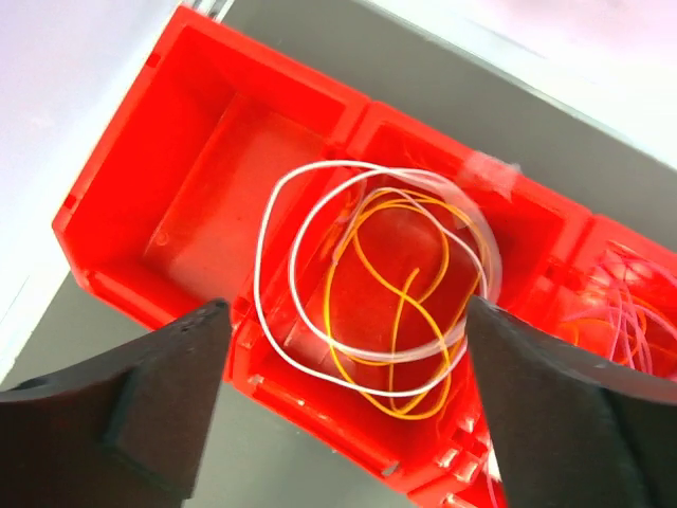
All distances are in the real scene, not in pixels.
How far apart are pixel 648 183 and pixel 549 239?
4.95 inches

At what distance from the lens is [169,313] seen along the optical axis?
0.25 metres

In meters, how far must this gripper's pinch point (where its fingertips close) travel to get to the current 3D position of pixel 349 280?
0.13

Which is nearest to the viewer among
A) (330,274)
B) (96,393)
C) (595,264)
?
(96,393)

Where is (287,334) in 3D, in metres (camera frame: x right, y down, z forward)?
(-0.038, 0.053, 0.275)

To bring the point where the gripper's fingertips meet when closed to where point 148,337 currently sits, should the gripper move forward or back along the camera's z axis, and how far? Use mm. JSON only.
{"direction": "back", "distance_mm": 44}

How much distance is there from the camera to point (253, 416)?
282mm

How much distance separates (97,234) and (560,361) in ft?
0.83

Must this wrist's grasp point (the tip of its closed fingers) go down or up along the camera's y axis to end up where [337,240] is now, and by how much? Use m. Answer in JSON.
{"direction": "up", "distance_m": 0.028}

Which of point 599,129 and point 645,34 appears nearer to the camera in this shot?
point 645,34

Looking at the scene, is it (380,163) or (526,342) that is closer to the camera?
(526,342)

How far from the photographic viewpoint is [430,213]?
0.906 ft

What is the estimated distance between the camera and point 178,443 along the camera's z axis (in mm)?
107

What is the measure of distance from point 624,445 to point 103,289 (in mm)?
276

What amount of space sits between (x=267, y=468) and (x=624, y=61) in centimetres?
35.2

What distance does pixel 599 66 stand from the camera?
271 millimetres

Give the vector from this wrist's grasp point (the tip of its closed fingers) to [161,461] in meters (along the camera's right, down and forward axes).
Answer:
(-0.044, 0.030, -0.052)

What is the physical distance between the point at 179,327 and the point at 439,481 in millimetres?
157

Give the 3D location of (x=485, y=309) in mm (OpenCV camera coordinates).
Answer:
(45, 18, 132)

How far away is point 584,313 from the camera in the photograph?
0.831ft

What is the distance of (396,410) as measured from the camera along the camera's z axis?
23.9 cm

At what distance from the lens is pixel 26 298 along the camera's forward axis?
30.8cm

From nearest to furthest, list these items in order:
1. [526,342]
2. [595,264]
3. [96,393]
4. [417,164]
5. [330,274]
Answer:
1. [96,393]
2. [526,342]
3. [595,264]
4. [417,164]
5. [330,274]

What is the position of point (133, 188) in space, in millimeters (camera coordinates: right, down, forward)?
(-129, -40, 253)

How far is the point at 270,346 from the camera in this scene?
9.52 inches

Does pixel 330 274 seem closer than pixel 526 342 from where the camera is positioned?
No

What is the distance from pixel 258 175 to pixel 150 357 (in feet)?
0.71
